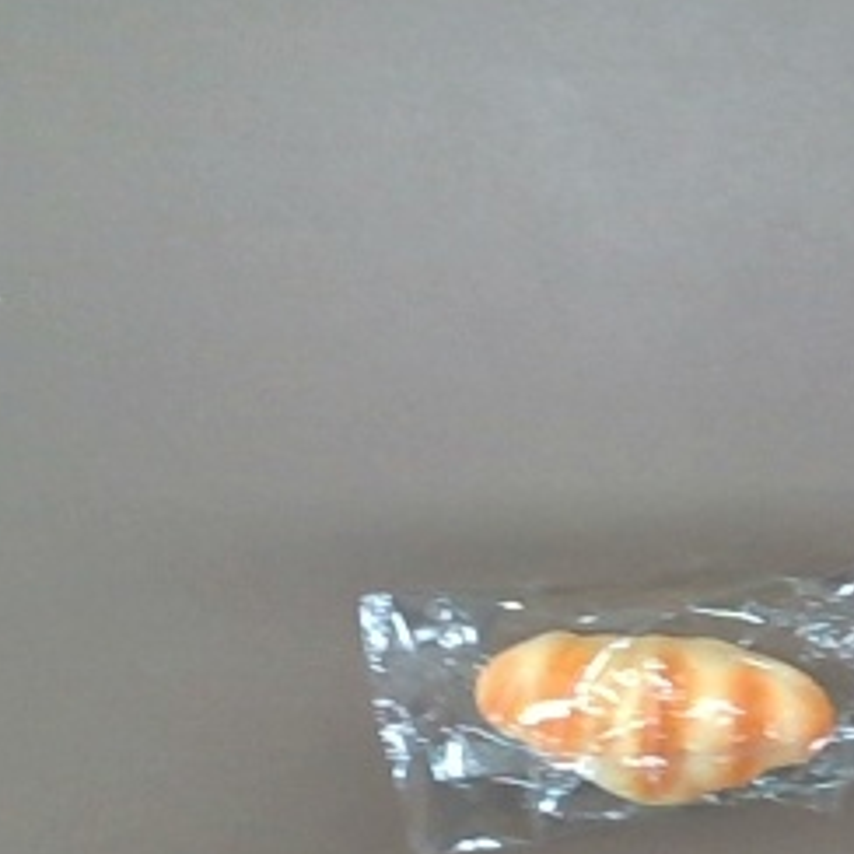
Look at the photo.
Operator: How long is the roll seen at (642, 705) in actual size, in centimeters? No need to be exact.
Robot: Estimated 13 centimeters.
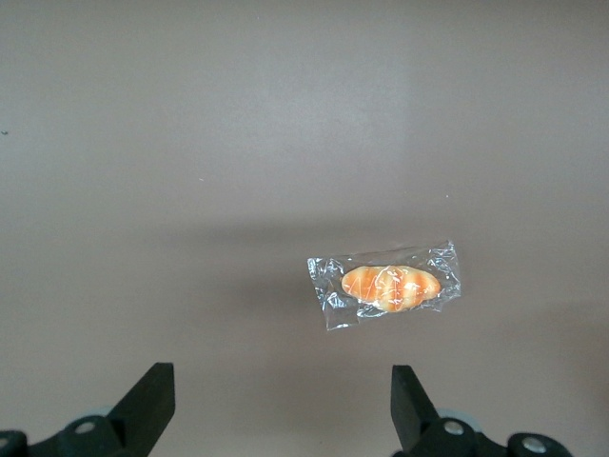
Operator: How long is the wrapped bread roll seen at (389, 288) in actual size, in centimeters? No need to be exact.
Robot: Estimated 13 centimeters.
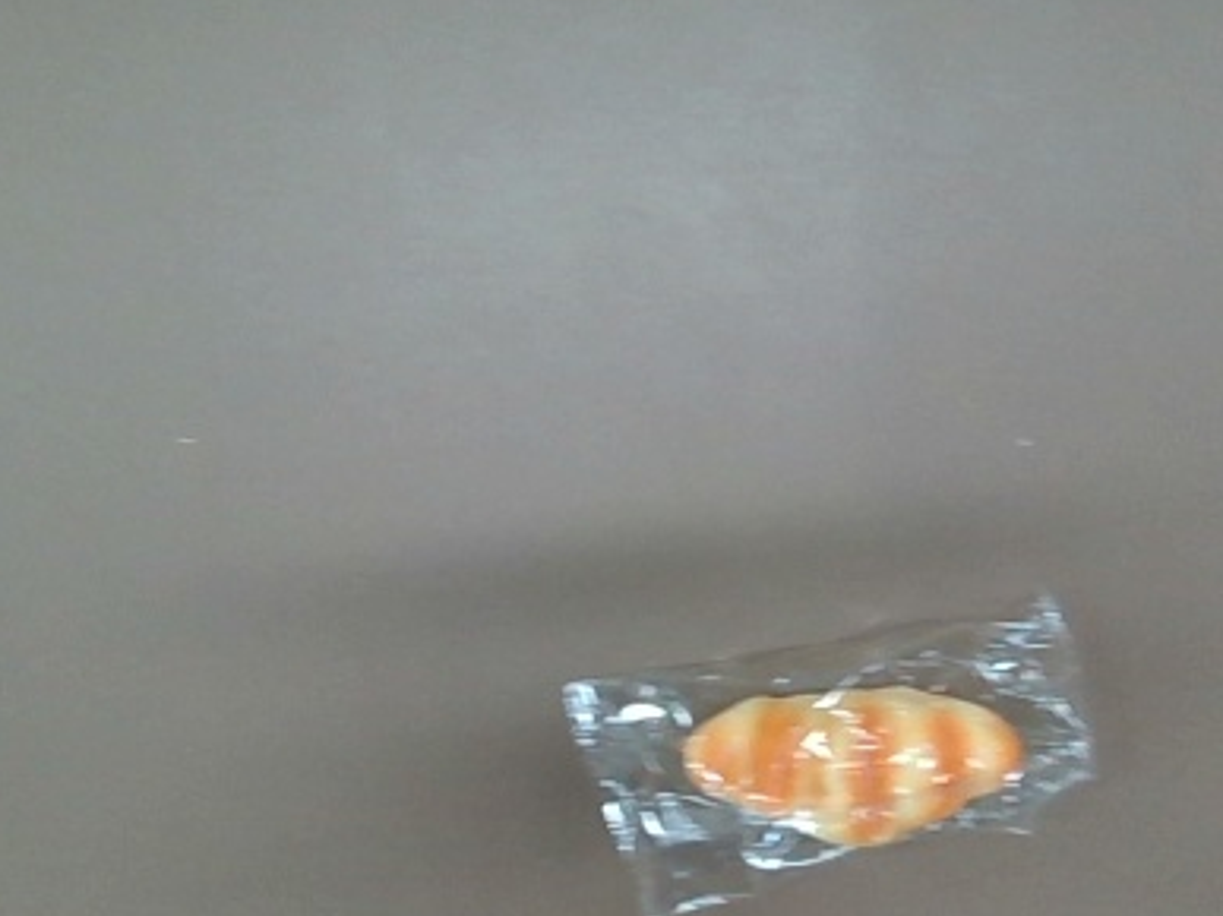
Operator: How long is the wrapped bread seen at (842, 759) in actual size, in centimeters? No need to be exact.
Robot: Estimated 20 centimeters.
